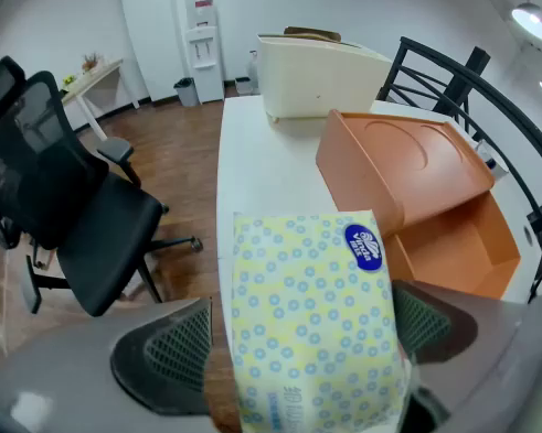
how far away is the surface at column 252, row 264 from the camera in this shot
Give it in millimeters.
That's 69 millimeters.
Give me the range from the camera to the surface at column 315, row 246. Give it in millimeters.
Roughly 71 millimeters.
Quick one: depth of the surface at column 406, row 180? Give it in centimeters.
Estimated at 11.8 centimeters.
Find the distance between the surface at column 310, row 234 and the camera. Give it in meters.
0.074 meters from the camera.
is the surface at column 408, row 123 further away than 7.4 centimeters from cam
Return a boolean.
True
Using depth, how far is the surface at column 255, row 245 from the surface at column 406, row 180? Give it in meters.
I get 0.143 meters.
